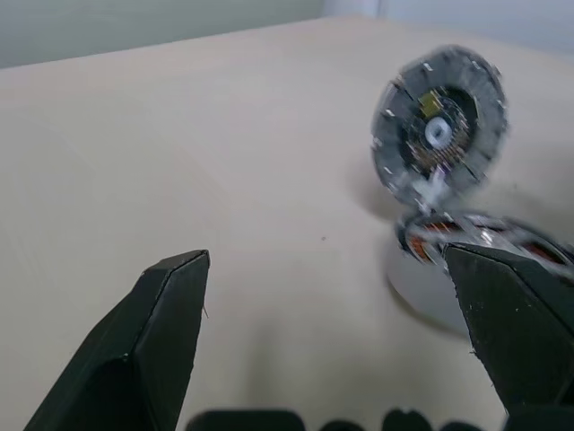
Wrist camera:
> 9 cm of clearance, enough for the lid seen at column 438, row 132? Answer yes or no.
Yes.
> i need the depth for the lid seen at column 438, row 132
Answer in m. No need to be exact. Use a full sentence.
The distance from the camera to the lid seen at column 438, row 132 is 0.20 m.
